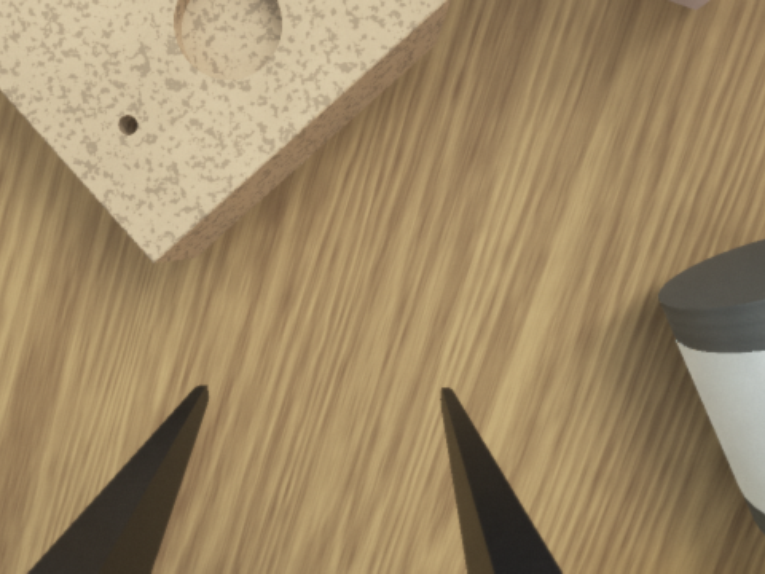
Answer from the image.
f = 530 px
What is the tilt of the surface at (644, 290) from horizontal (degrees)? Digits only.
0
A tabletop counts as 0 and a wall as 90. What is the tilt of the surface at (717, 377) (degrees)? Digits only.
75
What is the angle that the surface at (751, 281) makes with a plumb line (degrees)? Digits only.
0
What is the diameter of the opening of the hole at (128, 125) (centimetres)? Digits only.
0.6
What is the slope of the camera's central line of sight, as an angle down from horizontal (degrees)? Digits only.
84
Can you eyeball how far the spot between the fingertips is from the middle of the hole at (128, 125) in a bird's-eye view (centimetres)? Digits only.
9.8
